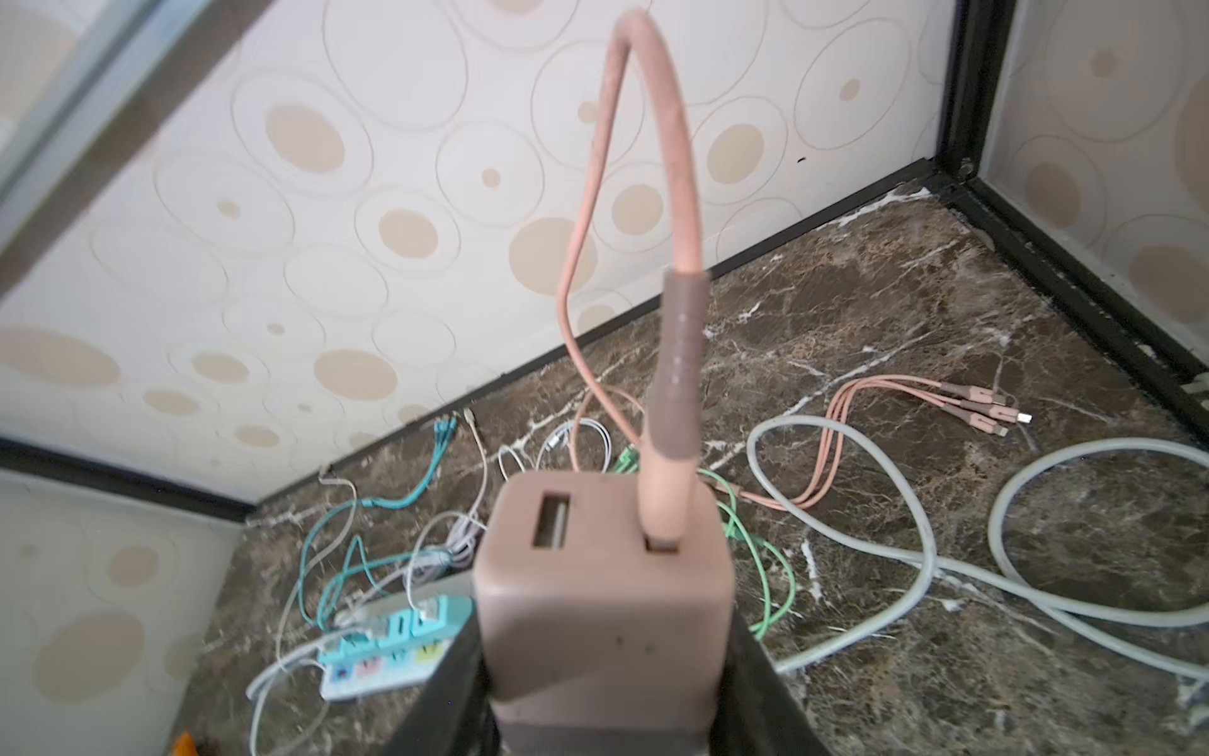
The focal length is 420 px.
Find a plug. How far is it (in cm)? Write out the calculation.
Pixel: (602, 615)
Edge pixels: (478, 610), (731, 613)
Span in the image = √((731 - 478)² + (613 - 610)²) = 253 px
True span ≈ 3.7 cm
Depth = focal length · true span / span in the image = 420 · 3.7 / 253 = 6.1 cm
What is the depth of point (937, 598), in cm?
27.7
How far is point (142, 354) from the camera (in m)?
0.516
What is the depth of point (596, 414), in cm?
48.6
